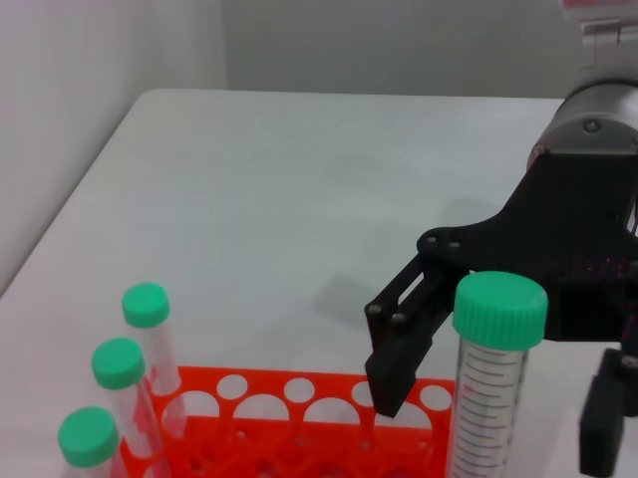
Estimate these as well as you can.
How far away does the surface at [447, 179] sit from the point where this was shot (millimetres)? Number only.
625
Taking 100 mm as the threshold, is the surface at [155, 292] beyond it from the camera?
yes
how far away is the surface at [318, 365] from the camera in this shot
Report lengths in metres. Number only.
0.435
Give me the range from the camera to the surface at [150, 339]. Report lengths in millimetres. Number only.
298
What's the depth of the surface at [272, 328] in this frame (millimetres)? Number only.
464
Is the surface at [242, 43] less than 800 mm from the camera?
no
